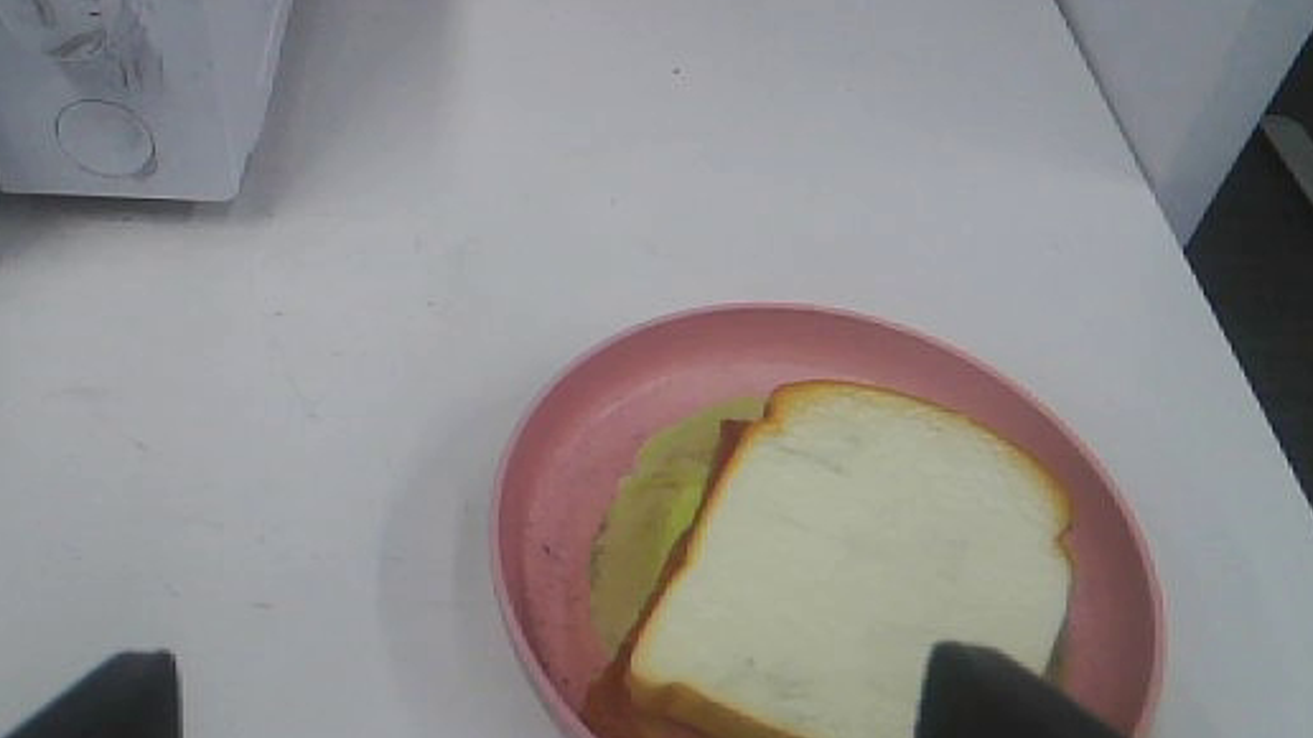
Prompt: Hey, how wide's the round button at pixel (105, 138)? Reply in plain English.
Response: The real width of the round button at pixel (105, 138) is roughly 4 centimetres.

